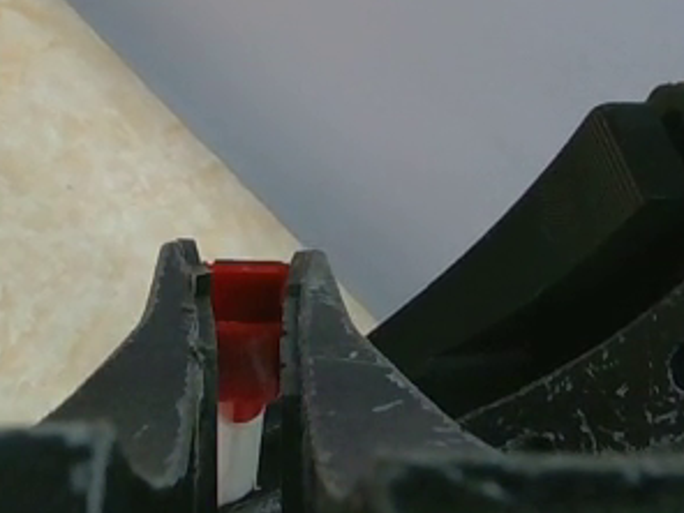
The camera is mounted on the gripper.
In this photo, of point column 266, row 188 and point column 315, row 412, the one closer to the camera is point column 315, row 412.
In this photo, of point column 477, row 26 and point column 414, row 481, the one closer to the camera is point column 414, row 481.
In this photo, of point column 608, row 474 and point column 387, row 58, the one closer to the camera is point column 608, row 474.
The Euclidean distance from point column 414, row 481 to point column 608, row 474 measures 0.3 inches.
